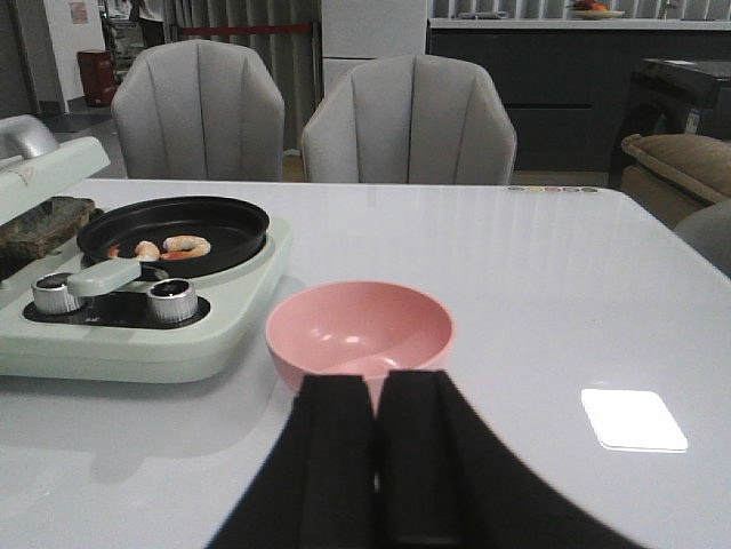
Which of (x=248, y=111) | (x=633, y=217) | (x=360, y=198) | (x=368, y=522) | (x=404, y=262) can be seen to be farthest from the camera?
(x=248, y=111)

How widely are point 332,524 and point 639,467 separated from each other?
0.343 meters

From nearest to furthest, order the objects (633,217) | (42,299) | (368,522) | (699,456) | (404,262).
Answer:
(368,522) → (699,456) → (42,299) → (404,262) → (633,217)

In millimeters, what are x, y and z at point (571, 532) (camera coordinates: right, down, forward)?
(24, 31, 66)

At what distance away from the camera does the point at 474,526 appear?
0.232ft

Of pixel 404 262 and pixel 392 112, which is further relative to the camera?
pixel 392 112

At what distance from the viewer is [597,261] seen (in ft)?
2.077

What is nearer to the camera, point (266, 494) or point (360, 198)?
point (266, 494)

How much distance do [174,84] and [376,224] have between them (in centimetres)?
122.5

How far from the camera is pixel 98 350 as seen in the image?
375 mm

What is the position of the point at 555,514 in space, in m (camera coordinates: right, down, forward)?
(0.024, 0.031, 0.069)

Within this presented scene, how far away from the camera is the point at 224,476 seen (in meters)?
0.345

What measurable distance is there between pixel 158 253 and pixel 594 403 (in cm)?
37.2

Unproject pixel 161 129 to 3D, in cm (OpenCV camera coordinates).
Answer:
(-60.3, -39.4, 169.8)

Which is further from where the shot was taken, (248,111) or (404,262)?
(248,111)

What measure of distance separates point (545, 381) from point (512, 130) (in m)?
0.867

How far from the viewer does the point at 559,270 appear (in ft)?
2.006

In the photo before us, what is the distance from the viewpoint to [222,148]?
1764 mm

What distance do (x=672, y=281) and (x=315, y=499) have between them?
1.994ft

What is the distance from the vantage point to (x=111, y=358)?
0.377m

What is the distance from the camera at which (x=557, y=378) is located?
435mm

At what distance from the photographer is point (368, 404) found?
9.9 centimetres

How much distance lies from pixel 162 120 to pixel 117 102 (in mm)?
137
